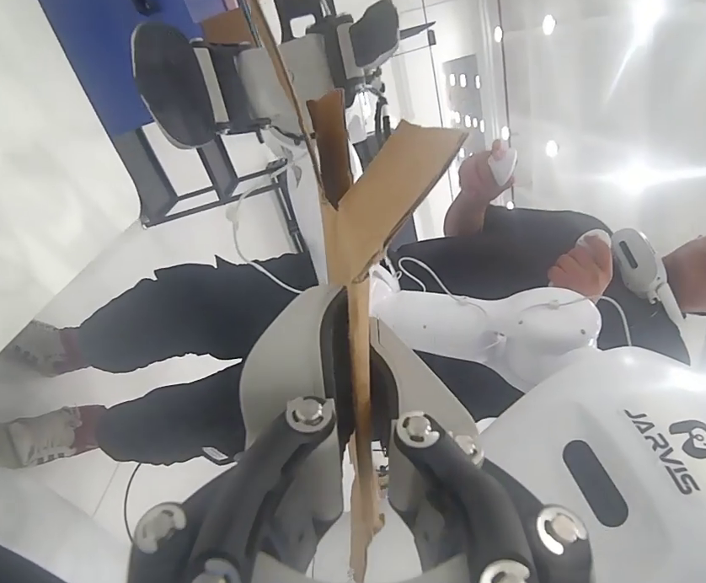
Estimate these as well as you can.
Between the spot at (588,102) and the spot at (404,71), the more distant from the lens is the spot at (404,71).
Relative to the camera, the spot at (510,34) sits at a depth of 248.3 inches.
The distance between the lens and the spot at (440,509) is 2.9 inches.
The depth of the spot at (89,462) is 46.2 inches.
From the lens, the spot at (542,533) is about 2.6 inches away.
Relative to the camera, the spot at (216,102) sits at a depth of 9.6 inches.
The real-world distance between the spot at (89,462) and the spot at (216,102) is approximately 52.5 inches.
The distance from the spot at (404,71) to the spot at (542,533) is 284.8 inches.
